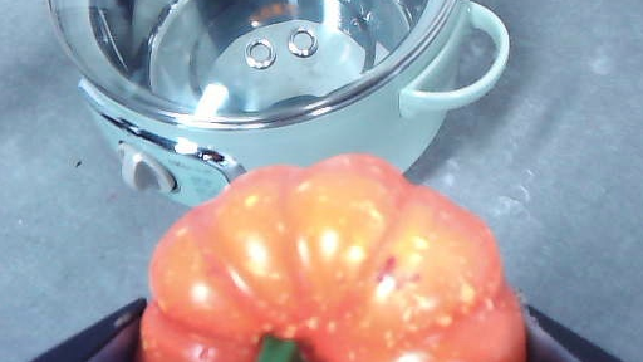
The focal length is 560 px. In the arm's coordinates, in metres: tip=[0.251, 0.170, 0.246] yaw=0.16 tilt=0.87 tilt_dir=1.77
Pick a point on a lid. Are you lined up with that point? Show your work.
Lid: pixel (275, 33)
Where the gripper would land if lowered vertically: (328, 313)
Offset right in the picture ≈ -0.054 m
Offset up in the picture ≈ 0.304 m
Picture right, in the arm's axes = (cos(yaw), sin(yaw)) = (cos(0.16), sin(0.16)) = (0.987, 0.159)
Picture up, in the arm's axes = (-sin(yaw), cos(yaw)) = (-0.159, 0.987)
Move = offset right × picture right + offset up × picture up = -0.054 × (0.987, 0.159) + 0.304 × (-0.159, 0.987) = (-0.102, 0.291) m
Goal = tip + move = (0.251, 0.170) + (-0.102, 0.291) = (0.149, 0.461) m
Length of the move = √((-0.102)² + 0.291²) = 0.308 m
Lined up (within 0.02 m)? 0.308 ≥ 0.02, so no
